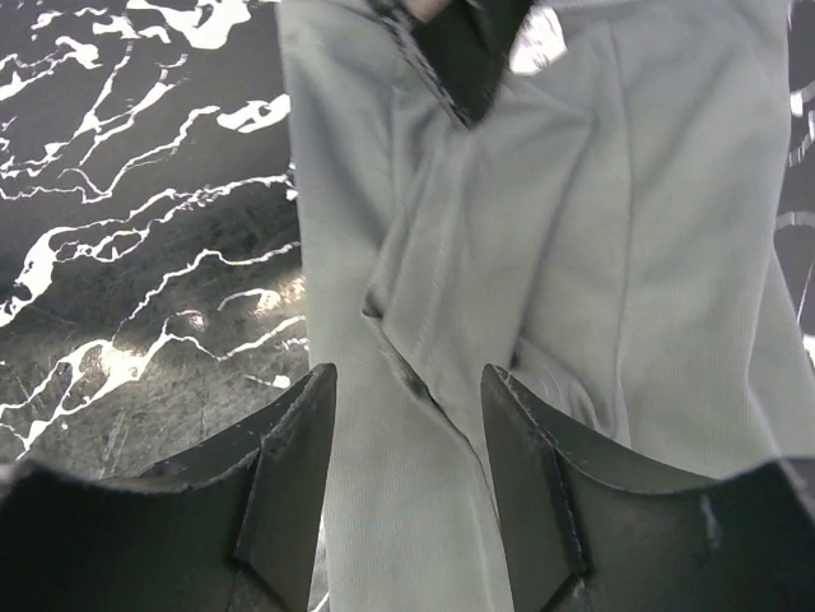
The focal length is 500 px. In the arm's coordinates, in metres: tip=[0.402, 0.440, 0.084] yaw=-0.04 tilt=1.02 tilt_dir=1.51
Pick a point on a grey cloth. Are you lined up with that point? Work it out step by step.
Grey cloth: at (578, 241)
Going straight down, the gripper lands at: (405, 380)
Error right in the image ~ 0.079 m
Error up in the image ~ 0.061 m
Image right, in the arm's axes = (cos(yaw), sin(yaw)) = (cos(-0.04), sin(-0.04)) = (0.999, -0.040)
Image up, in the arm's axes = (-sin(yaw), cos(yaw)) = (0.040, 0.999)
Move = error right * image right + error up * image up = 0.079 * (0.999, -0.040) + 0.061 * (0.040, 0.999) = (0.081, 0.058) m
New position = tip + move = (0.402, 0.440) + (0.081, 0.058) = (0.483, 0.498) m
Distance to move = sqrt(0.081**2 + 0.058**2) = 0.100 m
Lined up (within 0.02 m)? 0.100 >= 0.02, so no
